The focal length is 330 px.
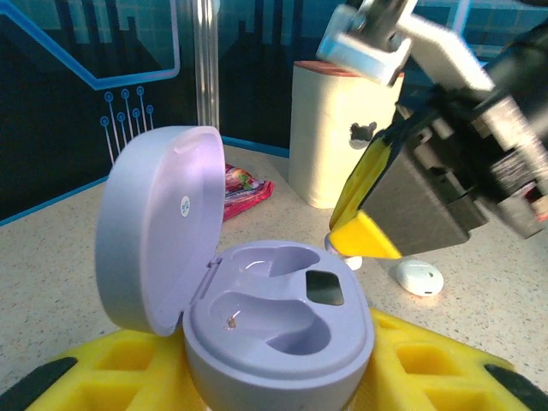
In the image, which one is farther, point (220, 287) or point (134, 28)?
point (134, 28)

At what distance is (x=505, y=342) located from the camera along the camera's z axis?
0.312 meters

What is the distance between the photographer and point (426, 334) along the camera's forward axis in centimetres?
7.1

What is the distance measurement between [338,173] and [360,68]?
0.349 meters

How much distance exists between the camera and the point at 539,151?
0.126 m

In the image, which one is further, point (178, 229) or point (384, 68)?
point (384, 68)

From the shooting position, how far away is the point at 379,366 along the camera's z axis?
0.062 meters

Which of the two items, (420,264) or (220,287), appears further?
(420,264)

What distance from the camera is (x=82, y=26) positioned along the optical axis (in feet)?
1.664

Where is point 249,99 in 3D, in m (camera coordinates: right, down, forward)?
(-0.057, -0.245, 0.775)

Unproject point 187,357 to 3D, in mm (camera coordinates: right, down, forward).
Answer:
(-16, 29, 64)

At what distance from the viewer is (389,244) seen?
170 mm

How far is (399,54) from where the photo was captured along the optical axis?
14.6 centimetres

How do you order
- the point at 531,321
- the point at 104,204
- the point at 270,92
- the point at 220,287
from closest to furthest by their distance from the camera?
the point at 104,204 < the point at 220,287 < the point at 531,321 < the point at 270,92

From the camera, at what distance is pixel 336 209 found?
21.3 cm

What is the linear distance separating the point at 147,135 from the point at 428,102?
15.5cm

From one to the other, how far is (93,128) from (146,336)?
23.51 inches

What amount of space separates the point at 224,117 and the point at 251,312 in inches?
31.39

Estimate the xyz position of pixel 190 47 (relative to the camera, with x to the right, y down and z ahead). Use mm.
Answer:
(-184, -347, 730)

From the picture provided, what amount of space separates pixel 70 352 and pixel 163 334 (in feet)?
0.067

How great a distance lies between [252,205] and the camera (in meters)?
0.505

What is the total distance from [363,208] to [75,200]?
48.5 centimetres

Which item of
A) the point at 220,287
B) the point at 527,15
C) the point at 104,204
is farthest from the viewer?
the point at 527,15
